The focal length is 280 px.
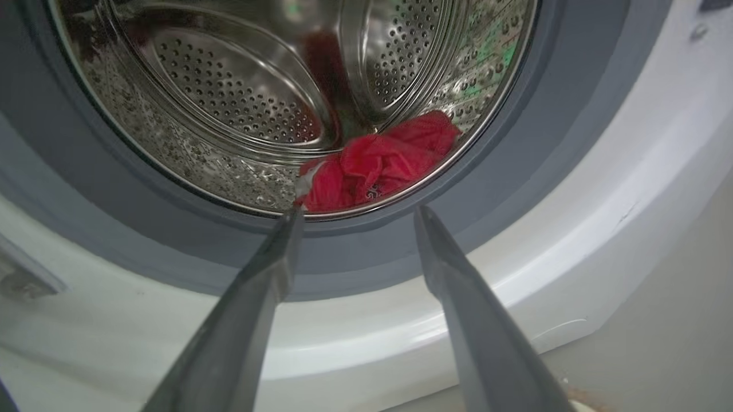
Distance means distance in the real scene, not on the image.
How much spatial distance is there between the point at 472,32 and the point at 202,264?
492 mm

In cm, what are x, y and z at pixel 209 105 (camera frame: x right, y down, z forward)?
(-26.5, -15.8, 47.7)

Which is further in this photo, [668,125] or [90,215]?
[668,125]

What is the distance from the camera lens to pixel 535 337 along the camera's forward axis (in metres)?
0.346

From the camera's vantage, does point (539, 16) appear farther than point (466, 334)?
Yes

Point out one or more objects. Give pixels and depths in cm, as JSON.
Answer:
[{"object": "clothes", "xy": [378, 166], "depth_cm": 34.1}, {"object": "drum", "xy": [240, 109], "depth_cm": 49.7}]

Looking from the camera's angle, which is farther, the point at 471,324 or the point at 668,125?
the point at 668,125

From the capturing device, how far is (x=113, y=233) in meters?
0.148

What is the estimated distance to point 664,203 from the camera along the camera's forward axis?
0.720ft

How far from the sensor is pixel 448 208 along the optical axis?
23.8 centimetres

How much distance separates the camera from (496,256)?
0.248m

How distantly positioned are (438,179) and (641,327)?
1.542 feet

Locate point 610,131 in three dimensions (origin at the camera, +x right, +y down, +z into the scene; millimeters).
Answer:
(168, -46, 187)

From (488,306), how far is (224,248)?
0.596 feet

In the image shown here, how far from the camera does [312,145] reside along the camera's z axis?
22.46 inches

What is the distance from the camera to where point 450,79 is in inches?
19.12

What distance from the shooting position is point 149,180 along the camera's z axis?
19.2 cm

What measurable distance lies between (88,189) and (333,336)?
21.4cm
